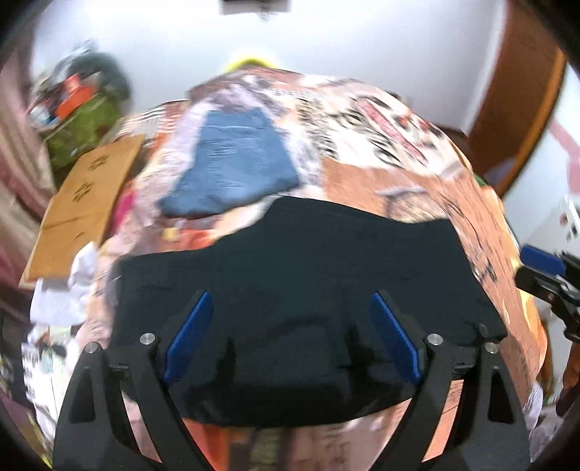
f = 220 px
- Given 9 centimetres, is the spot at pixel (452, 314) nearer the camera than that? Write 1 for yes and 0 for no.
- 0
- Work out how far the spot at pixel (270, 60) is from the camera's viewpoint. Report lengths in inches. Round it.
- about 44 inches
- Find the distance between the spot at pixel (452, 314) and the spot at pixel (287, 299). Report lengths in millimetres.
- about 189 millimetres
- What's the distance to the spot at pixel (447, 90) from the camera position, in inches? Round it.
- about 52 inches
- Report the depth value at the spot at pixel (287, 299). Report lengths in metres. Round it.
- about 0.20 metres
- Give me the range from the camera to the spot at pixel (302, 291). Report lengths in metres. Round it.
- about 0.21 metres
